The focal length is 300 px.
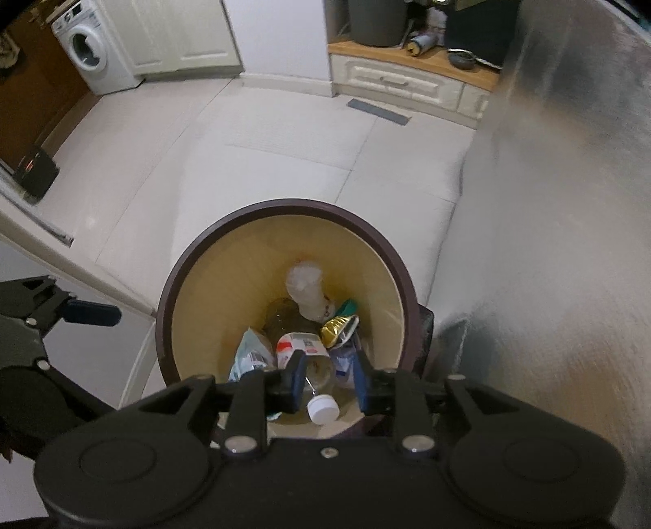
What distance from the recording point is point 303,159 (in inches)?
38.12

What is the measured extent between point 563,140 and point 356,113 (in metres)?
0.989

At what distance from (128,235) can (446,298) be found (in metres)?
1.062

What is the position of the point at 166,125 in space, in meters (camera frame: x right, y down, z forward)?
(-0.789, -0.739, 1.135)

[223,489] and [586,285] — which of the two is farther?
[586,285]

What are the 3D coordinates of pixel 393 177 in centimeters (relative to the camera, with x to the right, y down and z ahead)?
(19.1, -33.4, 91.5)

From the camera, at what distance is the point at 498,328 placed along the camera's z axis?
25.8 centimetres

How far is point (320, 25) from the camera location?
2.538 feet

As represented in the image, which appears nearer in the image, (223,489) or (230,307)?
(223,489)

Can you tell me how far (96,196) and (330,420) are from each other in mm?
1412

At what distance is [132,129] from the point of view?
1174mm

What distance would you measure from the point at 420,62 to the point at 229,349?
3.378 ft

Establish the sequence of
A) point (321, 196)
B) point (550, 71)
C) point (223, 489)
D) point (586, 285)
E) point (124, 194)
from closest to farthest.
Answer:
1. point (223, 489)
2. point (586, 285)
3. point (550, 71)
4. point (321, 196)
5. point (124, 194)

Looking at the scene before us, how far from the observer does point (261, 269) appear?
1.258ft

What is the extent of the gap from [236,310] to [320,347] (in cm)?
12.2

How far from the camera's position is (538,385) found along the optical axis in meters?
0.154

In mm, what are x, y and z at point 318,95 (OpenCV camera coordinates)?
(-62, -779, 1092)

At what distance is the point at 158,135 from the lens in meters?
1.115

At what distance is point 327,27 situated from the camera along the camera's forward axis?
2.574 ft

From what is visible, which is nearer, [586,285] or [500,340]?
[586,285]

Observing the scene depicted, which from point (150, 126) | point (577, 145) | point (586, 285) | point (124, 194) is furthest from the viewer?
point (150, 126)

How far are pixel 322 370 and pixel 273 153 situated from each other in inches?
34.32

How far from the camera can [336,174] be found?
93.5 centimetres
